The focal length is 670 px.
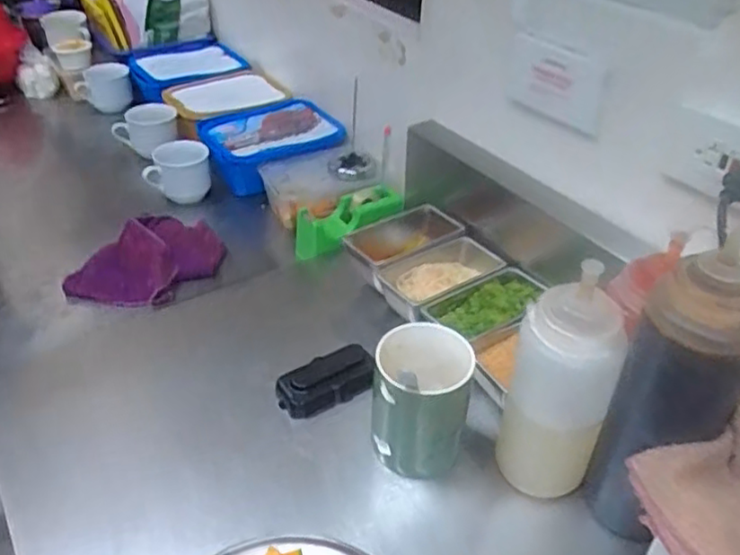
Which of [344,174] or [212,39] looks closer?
[344,174]

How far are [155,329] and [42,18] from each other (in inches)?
30.58

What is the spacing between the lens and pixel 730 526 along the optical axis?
0.43 metres

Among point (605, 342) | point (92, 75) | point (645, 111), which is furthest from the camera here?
point (92, 75)

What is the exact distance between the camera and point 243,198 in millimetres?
1051

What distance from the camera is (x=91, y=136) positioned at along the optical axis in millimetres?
1275

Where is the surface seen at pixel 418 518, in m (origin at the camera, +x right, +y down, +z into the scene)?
(0.045, 0.225, 0.625)

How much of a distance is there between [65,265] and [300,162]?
0.35 meters

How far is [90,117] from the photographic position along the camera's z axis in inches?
49.34

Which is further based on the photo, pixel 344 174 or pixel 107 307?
pixel 344 174

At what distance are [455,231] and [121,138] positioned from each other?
681mm

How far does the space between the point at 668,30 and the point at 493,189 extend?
28.0cm

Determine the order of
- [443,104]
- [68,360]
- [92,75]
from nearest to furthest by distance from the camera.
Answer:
1. [68,360]
2. [443,104]
3. [92,75]

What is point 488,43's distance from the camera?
76.6 cm

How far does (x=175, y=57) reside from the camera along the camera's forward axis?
122.1 centimetres

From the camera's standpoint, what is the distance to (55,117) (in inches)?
50.81

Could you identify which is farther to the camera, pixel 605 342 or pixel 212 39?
pixel 212 39

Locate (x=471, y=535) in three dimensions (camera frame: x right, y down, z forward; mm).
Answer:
(93, 238, 616)

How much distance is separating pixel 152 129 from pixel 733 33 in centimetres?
85.7

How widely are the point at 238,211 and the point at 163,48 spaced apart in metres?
0.44

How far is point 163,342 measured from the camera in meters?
0.76

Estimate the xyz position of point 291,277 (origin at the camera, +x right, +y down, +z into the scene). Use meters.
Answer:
(-0.100, -0.001, 0.853)

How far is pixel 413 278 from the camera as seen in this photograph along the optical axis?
2.466 feet
